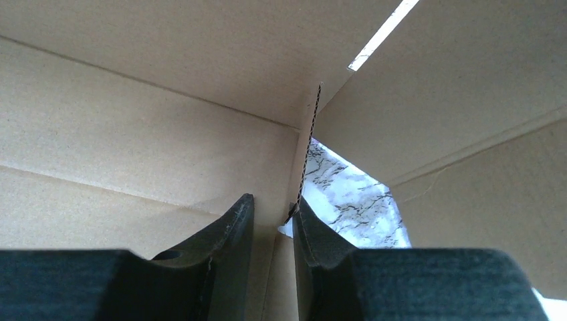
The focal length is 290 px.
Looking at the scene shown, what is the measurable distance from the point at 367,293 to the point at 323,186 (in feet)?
0.461

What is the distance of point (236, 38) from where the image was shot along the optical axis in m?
0.116

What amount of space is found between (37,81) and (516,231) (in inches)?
9.24

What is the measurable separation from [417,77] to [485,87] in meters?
0.023

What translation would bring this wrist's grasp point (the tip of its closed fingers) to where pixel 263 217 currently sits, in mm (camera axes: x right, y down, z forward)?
(-5, 9, 5)

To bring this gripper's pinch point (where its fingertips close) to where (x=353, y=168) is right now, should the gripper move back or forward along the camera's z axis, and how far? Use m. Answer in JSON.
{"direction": "forward", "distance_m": 0.034}

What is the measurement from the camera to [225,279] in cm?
7.9

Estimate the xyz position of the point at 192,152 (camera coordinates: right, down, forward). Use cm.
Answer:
(-4.9, -0.6, 15.1)

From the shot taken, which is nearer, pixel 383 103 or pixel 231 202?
pixel 383 103

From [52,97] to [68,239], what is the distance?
70mm

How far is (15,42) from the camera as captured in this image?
0.145m

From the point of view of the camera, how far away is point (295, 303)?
0.482 feet

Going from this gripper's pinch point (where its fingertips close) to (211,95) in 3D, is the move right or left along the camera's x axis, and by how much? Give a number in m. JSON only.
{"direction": "left", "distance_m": 0.032}

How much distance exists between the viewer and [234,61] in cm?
12.8

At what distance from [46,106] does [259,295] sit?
140 mm

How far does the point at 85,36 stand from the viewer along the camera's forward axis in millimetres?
136

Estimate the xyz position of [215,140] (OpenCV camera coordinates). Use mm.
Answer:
(-38, -12, 156)

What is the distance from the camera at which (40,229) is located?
0.419ft

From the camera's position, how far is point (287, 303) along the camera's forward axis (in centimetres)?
14.6

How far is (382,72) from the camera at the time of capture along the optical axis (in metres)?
0.113

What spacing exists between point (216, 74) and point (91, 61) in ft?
0.228

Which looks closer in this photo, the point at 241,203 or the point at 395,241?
the point at 241,203

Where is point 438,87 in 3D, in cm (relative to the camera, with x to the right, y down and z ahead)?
(5.8, -2.9, 11.0)

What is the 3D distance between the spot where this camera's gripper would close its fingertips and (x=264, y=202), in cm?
0.9
